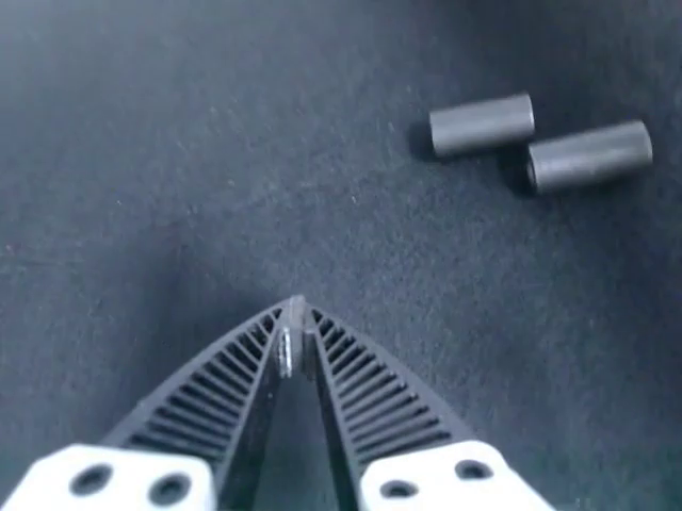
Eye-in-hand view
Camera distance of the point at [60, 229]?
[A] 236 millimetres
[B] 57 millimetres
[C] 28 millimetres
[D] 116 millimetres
A
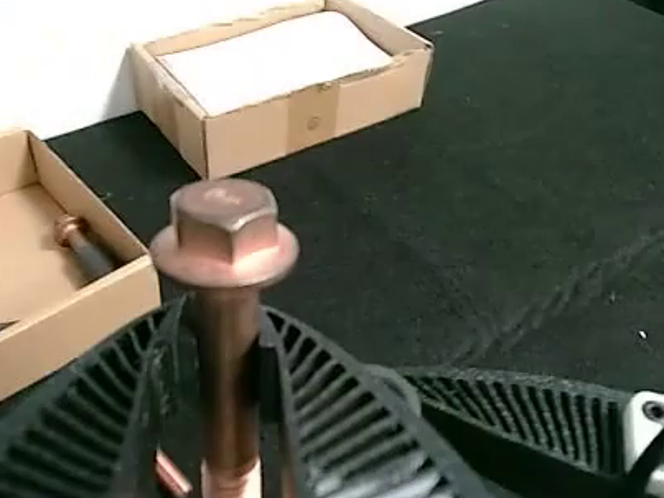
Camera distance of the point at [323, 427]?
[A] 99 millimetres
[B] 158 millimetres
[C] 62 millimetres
A
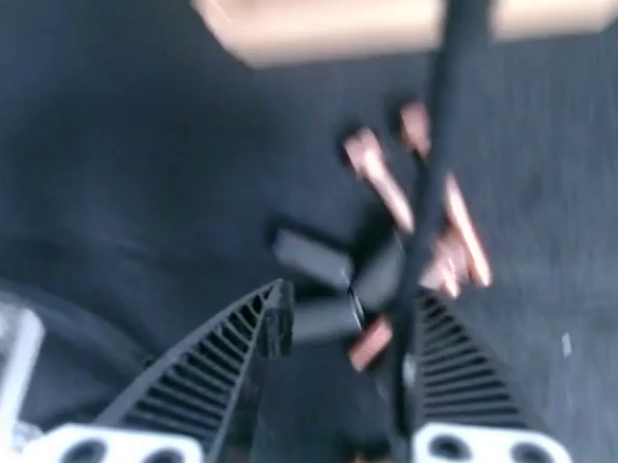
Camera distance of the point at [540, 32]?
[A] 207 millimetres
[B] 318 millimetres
A
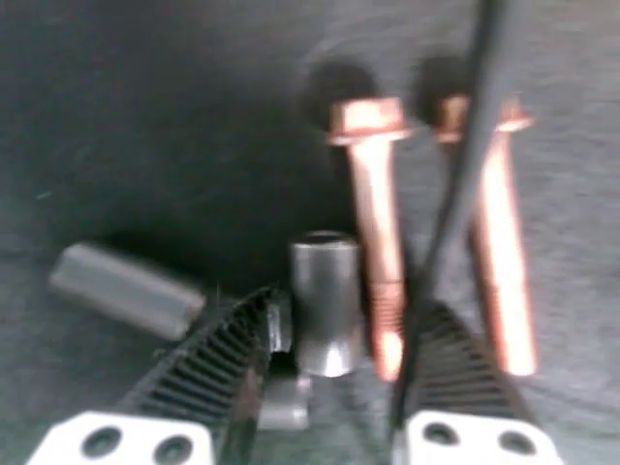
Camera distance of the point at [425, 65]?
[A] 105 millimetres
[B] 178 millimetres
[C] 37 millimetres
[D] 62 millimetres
A
